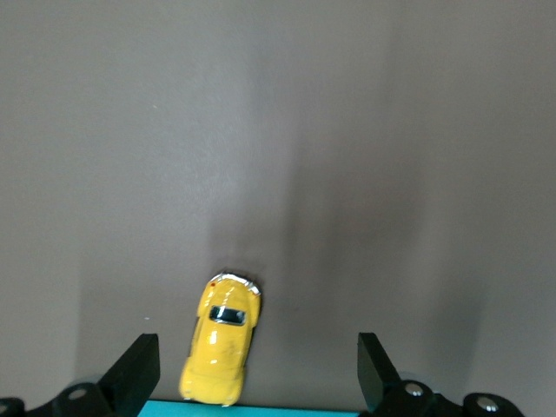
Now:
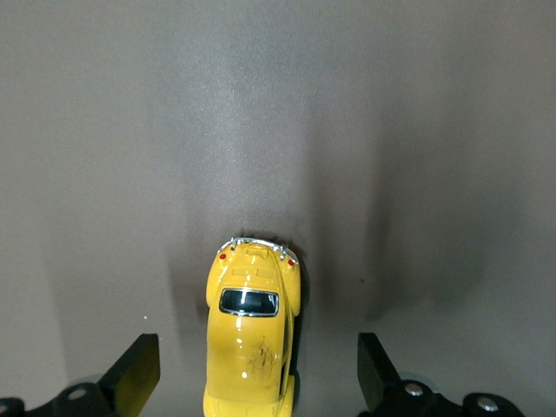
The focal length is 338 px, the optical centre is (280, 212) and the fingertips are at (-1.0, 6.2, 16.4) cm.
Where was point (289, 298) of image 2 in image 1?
[251, 315]
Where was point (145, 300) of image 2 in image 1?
[149, 306]
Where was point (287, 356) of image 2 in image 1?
[246, 350]
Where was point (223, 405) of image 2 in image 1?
[199, 379]
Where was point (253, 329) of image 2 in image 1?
[226, 333]
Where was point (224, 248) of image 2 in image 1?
[214, 280]
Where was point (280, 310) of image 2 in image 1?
[245, 322]
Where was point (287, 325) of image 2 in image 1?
[248, 332]
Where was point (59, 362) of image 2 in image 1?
[72, 353]
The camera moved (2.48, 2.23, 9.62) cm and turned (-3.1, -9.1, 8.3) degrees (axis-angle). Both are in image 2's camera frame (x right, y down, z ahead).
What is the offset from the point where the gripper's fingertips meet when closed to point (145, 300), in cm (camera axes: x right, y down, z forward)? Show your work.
In image 1: (149, 306)
Lens distortion: small
Without the rotation = (149, 306) rotated by (3.1, 9.1, -8.3) degrees = (221, 296)
Parallax in x = 221 - 145 = 76 px
Pixels from centre = 221 - 280 = -59 px
Depth = (focal length · move right - pixels from centre · move ahead) / parallax = (338 · 2.48 - (-59) · 9.62) / 76 = (838.24 - (-567.58)) / 76 = 1405.82 / 76 = 18.5 cm
Right of the camera = (x - centre x) · depth / focal length = (145 - 280) · 18.5 / 338 = -7.4 cm
Down from the camera = (y - centre y) · depth / focal length = (300 - 212) · 18.5 / 338 = 4.8 cm
From the fingertips = (right, down, depth) - fingertips = (-7.4, 4.8, 18.5) - (-1.0, 6.2, 16.4) = (-6.4, -1.4, 2.1) cm
Between the fingers? no
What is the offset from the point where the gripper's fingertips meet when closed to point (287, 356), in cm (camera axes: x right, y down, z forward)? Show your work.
In image 1: (246, 350)
Lens distortion: small
Without the rotation = (246, 350) rotated by (3.1, 9.1, -8.3) degrees = (318, 329)
Parallax in x = 318 - 287 = 31 px
Pixels from centre = 318 - 280 = 38 px
Depth = (focal length · move right - pixels from centre · move ahead) / parallax = (338 · 2.48 - 38 · 9.62) / 31 = (838.24 - 365.56) / 31 = 472.68 / 31 = 15.2 cm
Right of the camera = (x - centre x) · depth / focal length = (287 - 280) · 15.2 / 338 = 0.3 cm
Down from the camera = (y - centre y) · depth / focal length = (356 - 212) · 15.2 / 338 = 6.5 cm
From the fingertips = (right, down, depth) - fingertips = (0.3, 6.5, 15.2) - (-1.0, 6.2, 16.4) = (1.3, 0.3, -1.2) cm
Between the fingers? yes
